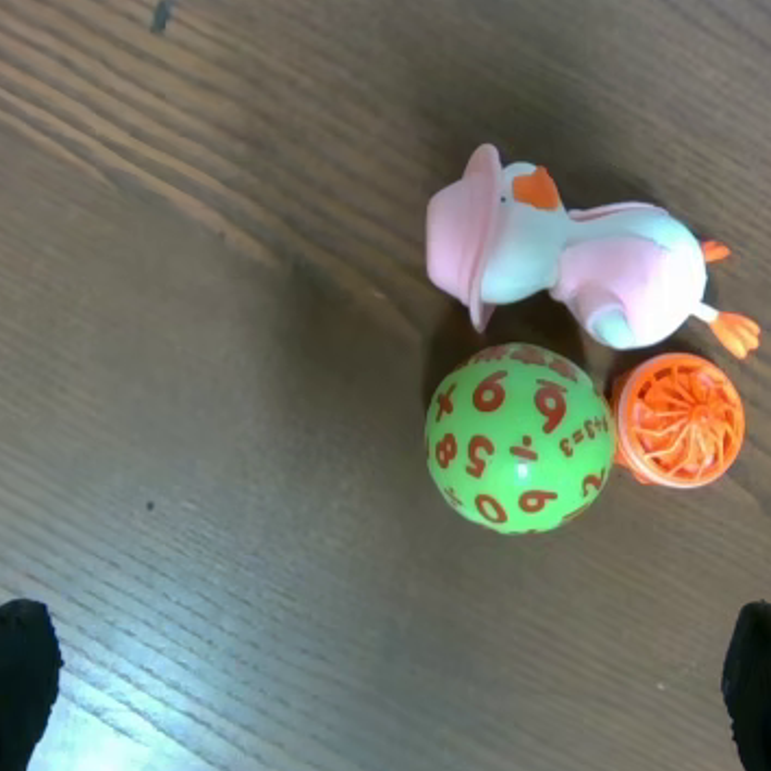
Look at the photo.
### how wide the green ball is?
~0.061 m

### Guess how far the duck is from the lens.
~0.249 m

